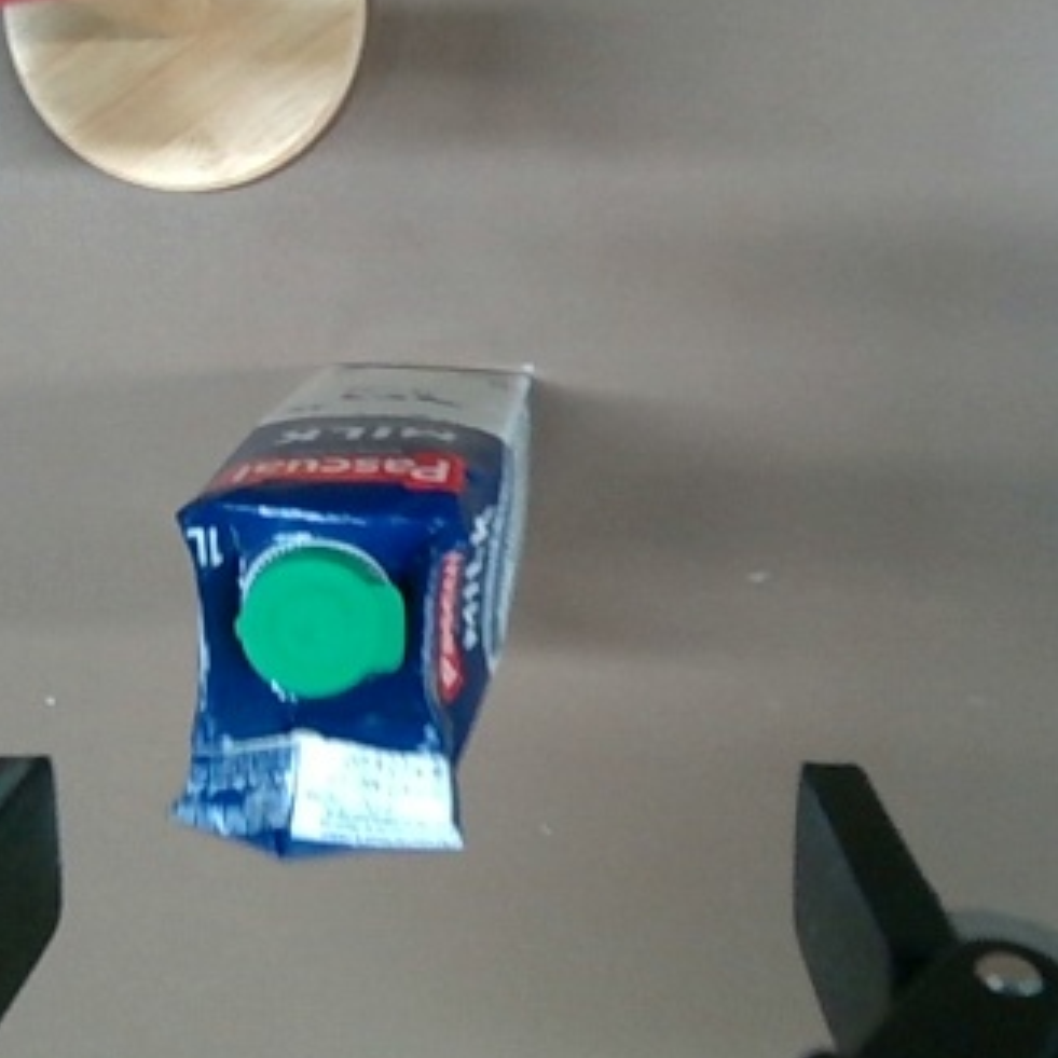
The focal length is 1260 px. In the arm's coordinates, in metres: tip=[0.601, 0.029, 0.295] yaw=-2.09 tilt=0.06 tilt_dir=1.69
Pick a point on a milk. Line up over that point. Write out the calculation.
Milk: pixel (351, 622)
Going straight down, the gripper lands at: (488, 551)
Offset right in the image ≈ -0.027 m
Offset up in the image ≈ -0.005 m
Image right, in the arm's axes = (cos(yaw), sin(yaw)) = (cos(-2.09), sin(-2.09)) = (-0.496, -0.868)
Image up, in the arm's axes = (-sin(yaw), cos(yaw)) = (0.868, -0.496)
Move = offset right * image right + offset up * image up = -0.027 * (-0.496, -0.868) + (-0.005) * (0.868, -0.496) = (0.009, 0.026) m
Goal = tip + move = (0.601, 0.029) + (0.009, 0.026) = (0.610, 0.055) m
Distance to move = sqrt(0.009^2 + 0.026^2) = 0.028 m
Lined up before moving (within 0.02 m)? 0.028 >= 0.02, so no
